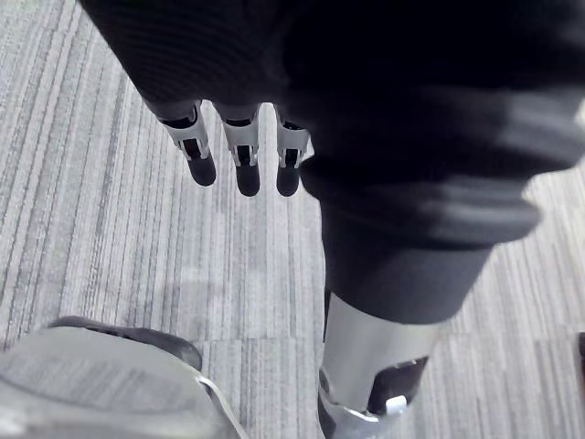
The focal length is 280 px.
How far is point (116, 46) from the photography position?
6.5 cm

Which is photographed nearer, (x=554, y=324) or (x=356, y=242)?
(x=356, y=242)

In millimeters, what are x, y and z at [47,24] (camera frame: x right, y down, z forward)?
(-348, -282, 374)

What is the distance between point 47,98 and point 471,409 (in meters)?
0.922

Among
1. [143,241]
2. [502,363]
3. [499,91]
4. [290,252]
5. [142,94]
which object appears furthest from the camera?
[502,363]

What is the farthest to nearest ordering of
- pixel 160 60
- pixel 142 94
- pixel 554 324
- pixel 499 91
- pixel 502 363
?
1. pixel 554 324
2. pixel 502 363
3. pixel 142 94
4. pixel 160 60
5. pixel 499 91

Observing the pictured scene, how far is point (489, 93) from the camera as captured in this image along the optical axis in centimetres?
4.3

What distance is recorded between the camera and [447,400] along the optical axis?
563mm

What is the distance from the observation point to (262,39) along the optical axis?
0.173ft

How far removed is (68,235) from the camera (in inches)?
13.12

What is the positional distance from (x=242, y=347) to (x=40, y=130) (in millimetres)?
383

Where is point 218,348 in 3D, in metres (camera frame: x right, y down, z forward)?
(-0.112, 0.166, 0.380)

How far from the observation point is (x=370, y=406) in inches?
3.25

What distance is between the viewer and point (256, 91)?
68mm

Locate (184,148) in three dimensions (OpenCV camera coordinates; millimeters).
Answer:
(-59, -40, 141)

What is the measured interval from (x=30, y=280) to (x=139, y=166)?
0.182m

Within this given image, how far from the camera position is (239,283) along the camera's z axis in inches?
16.34

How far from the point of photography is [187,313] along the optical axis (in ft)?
1.226

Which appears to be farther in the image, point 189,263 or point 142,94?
point 189,263

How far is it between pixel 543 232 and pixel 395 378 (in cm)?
118.8

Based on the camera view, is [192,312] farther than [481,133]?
Yes

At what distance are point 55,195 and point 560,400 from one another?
1257 millimetres

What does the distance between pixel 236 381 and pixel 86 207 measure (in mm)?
301
